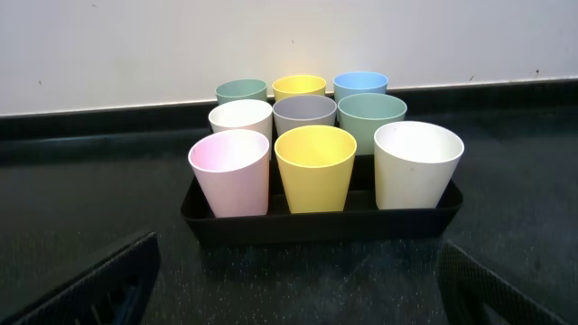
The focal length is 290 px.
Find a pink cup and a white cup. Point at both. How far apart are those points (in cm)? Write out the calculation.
Pink cup: at (229, 154), depth ≈ 30.7 cm
White cup: at (418, 147), depth ≈ 28.6 cm
Offset across the image ≈ 18.8 cm
Depth offset = 30.7 - 28.6 = 2.1 cm
Distance = √(offset across the image² + depth offset²) = √(18.8² + 2.1²) = 18.9 cm
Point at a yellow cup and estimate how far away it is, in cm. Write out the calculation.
Location: (316, 148)
Opposite edges: (315, 125), (315, 211)
Apparent size = 211 - 125 = 86 px
Physical size ≈ 8.6 cm
Depth = focal length × physical size / apparent size = 290 × 8.6 / 86 = 29.0 cm
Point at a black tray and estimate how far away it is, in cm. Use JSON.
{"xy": [364, 222], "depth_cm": 26.6}
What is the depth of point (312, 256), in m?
0.28
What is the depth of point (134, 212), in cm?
34.8
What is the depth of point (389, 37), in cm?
44.0
